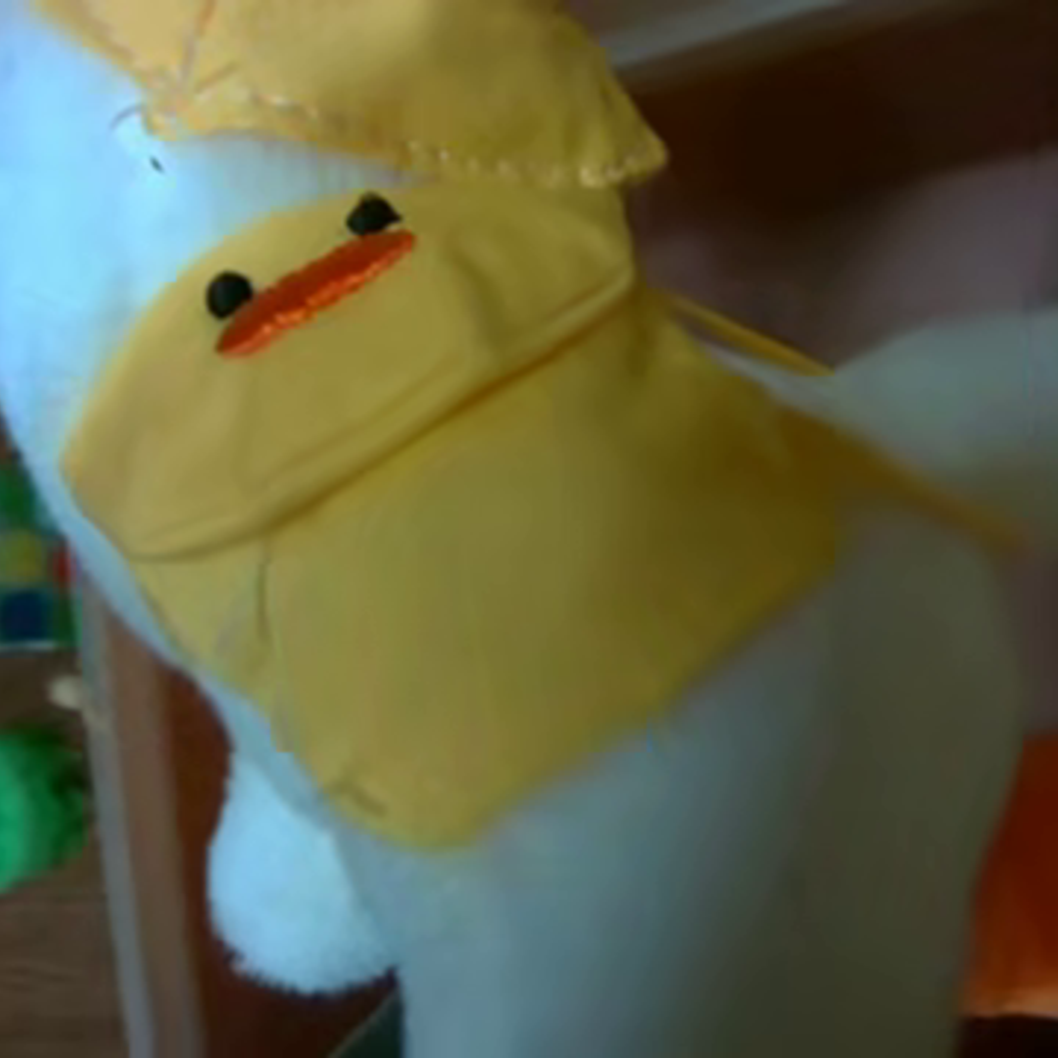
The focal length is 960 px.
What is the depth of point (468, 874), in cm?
6.9
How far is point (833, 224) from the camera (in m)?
0.223
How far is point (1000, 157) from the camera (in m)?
0.209
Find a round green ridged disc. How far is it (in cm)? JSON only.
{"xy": [4, 821], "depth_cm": 31.0}
